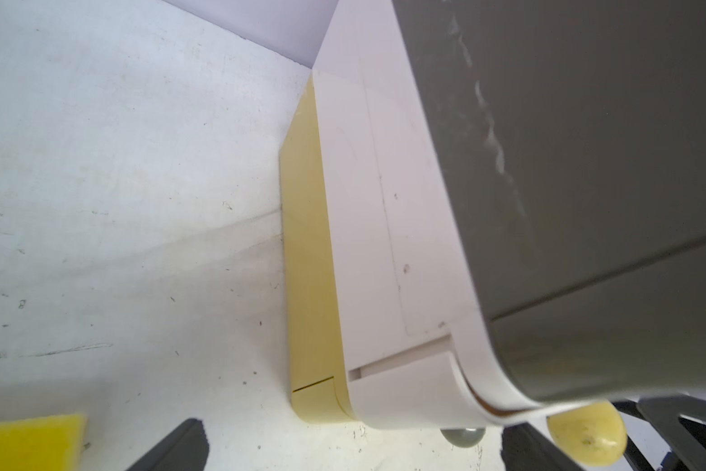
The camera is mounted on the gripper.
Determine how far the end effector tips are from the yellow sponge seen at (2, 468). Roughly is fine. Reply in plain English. Straight-line range from the fingertips to the yellow sponge seen at (2, 468): 5 in.
